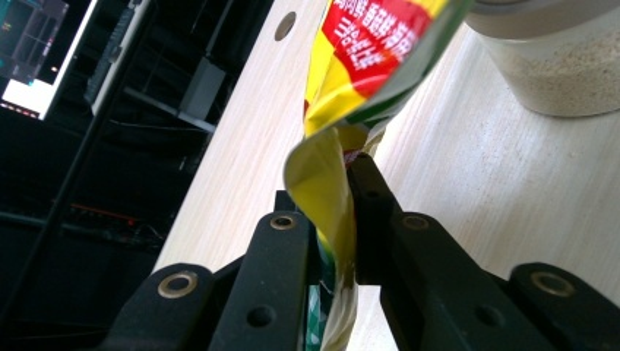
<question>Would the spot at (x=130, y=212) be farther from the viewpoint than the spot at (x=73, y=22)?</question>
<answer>yes</answer>
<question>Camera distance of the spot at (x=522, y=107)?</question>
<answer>7.6 inches</answer>
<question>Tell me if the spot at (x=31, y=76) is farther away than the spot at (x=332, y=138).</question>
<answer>yes</answer>
